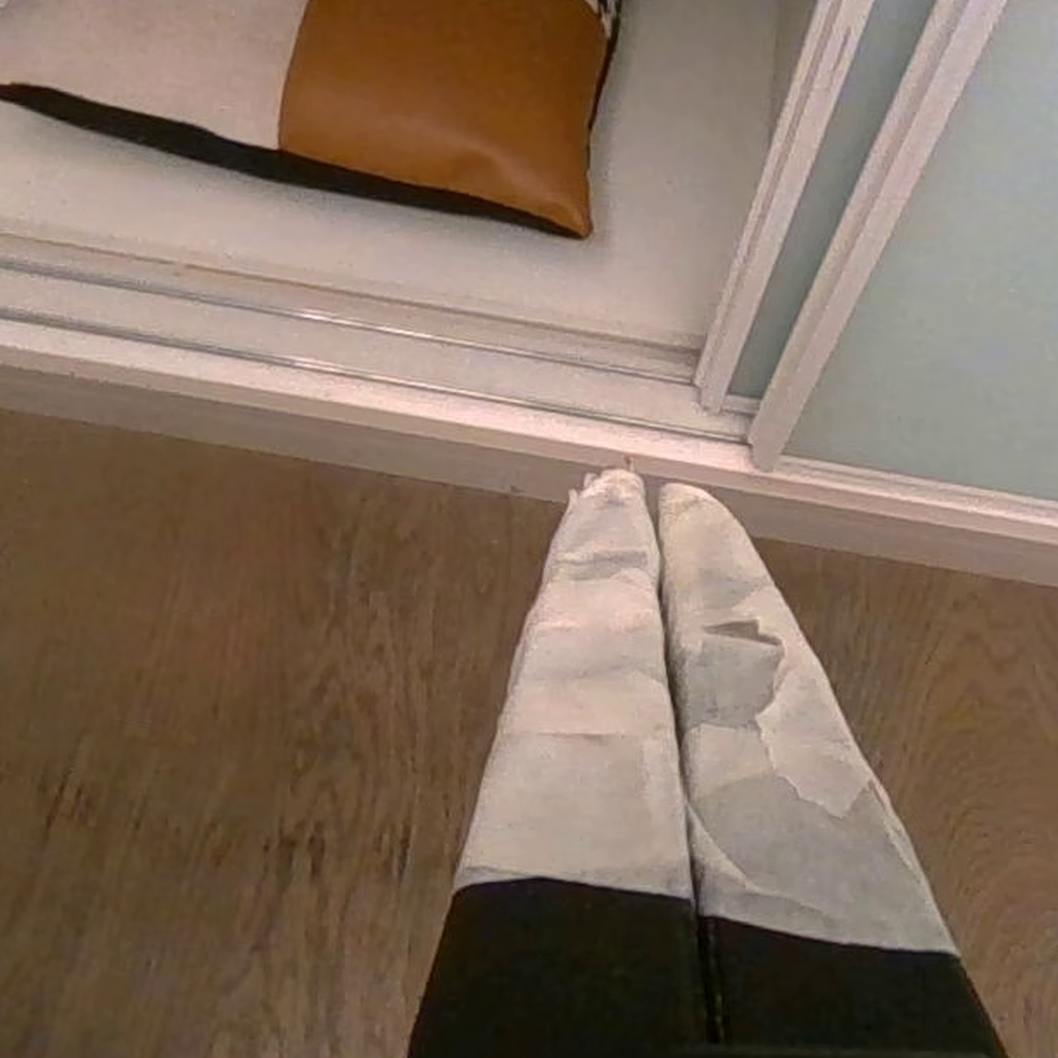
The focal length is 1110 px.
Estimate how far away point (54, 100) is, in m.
0.745
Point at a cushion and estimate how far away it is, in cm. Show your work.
Location: (358, 69)
Edges: (14, 0), (597, 90)
Apparent size = sqrt((597 - 14)**2 + (90 - 0)**2) = 590 px
Physical size ~ 39.3 cm
Depth = focal length * physical size / apparent size = 1110 * 39.3 / 590 = 73.9 cm
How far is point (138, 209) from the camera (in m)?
0.798
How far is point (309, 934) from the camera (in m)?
0.672
